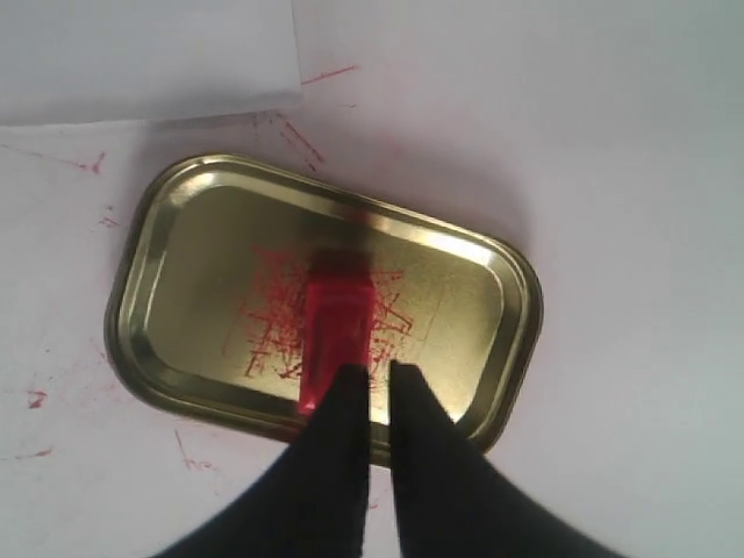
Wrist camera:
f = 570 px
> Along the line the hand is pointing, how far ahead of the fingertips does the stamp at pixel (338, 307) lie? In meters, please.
Approximately 0.054 meters
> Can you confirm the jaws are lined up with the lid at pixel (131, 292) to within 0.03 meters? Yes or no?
No
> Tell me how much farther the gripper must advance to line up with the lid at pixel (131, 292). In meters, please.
Approximately 0.061 meters
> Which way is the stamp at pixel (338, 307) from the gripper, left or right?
Left
